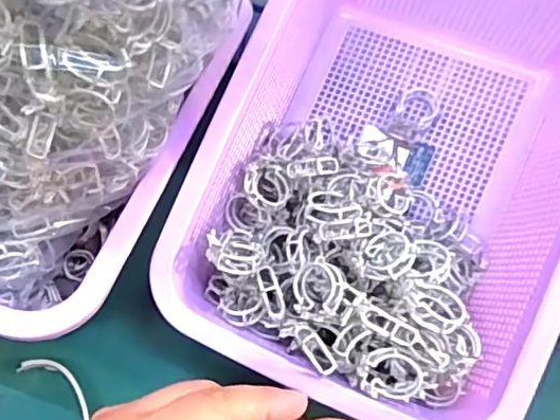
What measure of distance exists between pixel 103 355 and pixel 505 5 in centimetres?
31.3

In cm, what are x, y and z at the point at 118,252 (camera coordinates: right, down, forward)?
(-8.1, 2.1, 29.3)

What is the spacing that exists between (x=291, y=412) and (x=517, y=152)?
0.233 metres

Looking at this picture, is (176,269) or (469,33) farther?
(469,33)

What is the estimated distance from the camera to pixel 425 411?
321 mm

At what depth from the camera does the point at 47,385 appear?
1.047 ft

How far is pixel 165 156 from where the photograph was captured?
0.330 meters

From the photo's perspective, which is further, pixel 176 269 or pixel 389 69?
pixel 389 69

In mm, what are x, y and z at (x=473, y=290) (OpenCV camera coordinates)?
(106, 47, 373)

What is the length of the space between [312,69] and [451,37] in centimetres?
9.0

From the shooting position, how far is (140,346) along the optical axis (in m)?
0.348

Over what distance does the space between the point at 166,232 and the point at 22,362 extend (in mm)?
111

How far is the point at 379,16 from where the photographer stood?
0.427 meters

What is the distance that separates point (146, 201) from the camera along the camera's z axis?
0.314 meters

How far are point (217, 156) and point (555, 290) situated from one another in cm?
17.7

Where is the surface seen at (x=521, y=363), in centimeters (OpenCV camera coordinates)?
(11.0, 7.3, 31.2)

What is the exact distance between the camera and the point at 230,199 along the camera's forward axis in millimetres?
362

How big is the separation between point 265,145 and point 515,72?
162 mm

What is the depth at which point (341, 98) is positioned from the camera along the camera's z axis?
414mm

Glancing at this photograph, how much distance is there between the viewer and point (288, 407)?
0.241m
